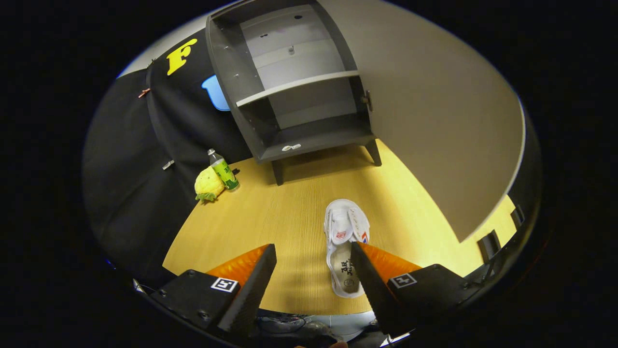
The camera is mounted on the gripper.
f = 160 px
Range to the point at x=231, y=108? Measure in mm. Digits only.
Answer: 326
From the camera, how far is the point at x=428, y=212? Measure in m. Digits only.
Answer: 0.264
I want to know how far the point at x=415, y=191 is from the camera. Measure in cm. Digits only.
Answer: 32.0
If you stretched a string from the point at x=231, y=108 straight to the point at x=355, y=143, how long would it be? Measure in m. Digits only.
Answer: 0.339
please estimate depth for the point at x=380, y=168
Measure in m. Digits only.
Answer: 0.424
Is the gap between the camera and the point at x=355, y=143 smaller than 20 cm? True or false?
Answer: False
